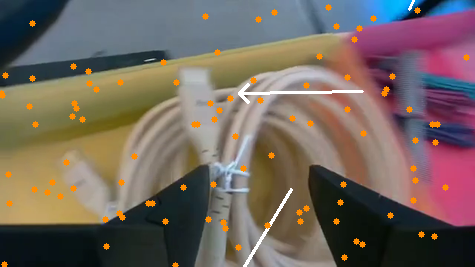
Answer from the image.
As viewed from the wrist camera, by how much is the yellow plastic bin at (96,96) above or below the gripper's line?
2.5 centimeters up.
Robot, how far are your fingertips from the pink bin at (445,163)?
26.3 centimeters.
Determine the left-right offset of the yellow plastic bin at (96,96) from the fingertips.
10.6 centimeters left.
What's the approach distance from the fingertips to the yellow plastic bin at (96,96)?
6.2 centimeters.
